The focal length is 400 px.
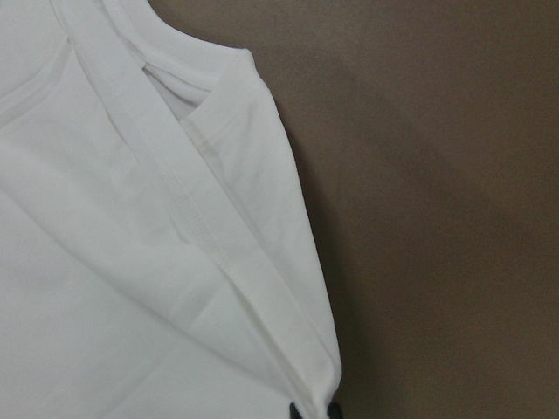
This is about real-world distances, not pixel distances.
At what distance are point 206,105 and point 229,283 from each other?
0.11m

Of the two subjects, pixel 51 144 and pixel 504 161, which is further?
pixel 51 144

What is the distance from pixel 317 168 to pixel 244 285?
8.3 cm

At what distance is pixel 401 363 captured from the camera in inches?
8.63

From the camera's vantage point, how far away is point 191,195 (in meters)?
0.23

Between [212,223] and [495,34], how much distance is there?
0.18 metres

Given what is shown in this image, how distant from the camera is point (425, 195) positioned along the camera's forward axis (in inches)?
8.64

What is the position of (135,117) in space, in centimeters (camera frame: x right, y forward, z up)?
(-9.0, 25.2, 5.7)

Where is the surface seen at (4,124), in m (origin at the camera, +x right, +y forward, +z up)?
(-0.195, 0.285, 0.059)

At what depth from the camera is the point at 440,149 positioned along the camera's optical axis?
218mm

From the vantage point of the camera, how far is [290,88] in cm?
24.5

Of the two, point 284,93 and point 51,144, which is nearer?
point 284,93

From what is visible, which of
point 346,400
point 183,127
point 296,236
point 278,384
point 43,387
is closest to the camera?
point 278,384

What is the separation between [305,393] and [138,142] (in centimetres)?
17.5

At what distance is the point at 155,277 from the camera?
0.772ft

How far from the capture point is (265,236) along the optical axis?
21.1 cm

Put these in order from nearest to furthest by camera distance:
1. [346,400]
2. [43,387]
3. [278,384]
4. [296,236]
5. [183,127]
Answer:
[278,384] < [296,236] < [346,400] < [183,127] < [43,387]

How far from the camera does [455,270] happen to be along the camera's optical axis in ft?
0.70

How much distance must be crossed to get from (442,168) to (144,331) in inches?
7.77

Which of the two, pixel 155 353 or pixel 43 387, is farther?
pixel 43 387

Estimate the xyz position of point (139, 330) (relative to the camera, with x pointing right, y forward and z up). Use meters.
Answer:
(-0.086, 0.247, -0.075)

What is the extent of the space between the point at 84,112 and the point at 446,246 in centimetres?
23.9

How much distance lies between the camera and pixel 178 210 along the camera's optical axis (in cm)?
23.4
